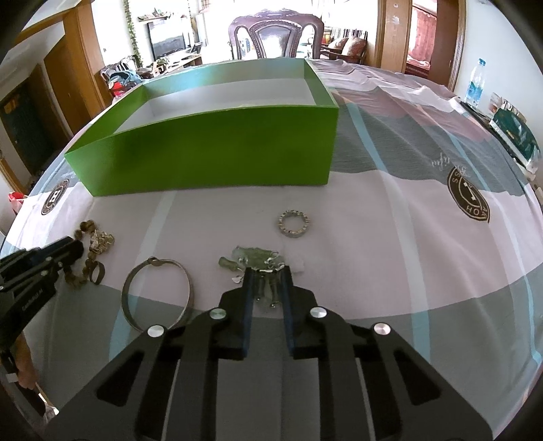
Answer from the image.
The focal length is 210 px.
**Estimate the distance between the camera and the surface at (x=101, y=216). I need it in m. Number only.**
0.176

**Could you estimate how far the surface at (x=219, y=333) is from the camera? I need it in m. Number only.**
0.069

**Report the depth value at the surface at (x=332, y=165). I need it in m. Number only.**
0.193

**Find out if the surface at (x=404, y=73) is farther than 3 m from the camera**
no

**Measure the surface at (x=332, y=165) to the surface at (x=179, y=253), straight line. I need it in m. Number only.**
0.159

